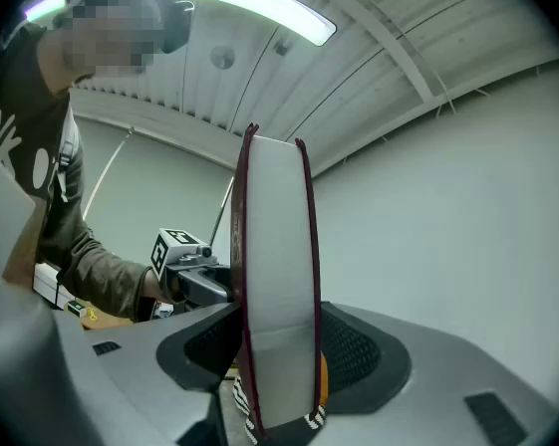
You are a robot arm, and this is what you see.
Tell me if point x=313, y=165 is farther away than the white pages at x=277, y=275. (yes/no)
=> yes
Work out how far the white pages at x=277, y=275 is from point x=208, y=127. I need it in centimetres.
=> 237.2
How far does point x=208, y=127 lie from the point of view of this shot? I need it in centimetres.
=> 178.5
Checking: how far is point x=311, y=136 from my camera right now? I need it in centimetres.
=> 174.2
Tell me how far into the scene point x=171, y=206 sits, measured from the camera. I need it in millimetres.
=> 1686
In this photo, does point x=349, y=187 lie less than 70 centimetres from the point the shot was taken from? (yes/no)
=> no
